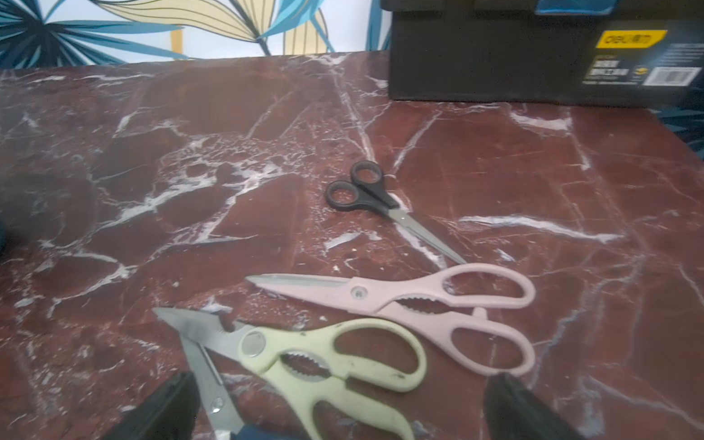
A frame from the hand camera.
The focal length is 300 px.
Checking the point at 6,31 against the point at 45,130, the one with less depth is the point at 45,130.
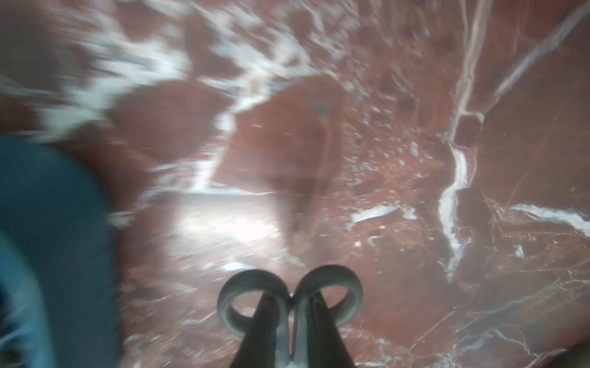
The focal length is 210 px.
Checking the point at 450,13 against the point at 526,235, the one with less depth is the point at 450,13.
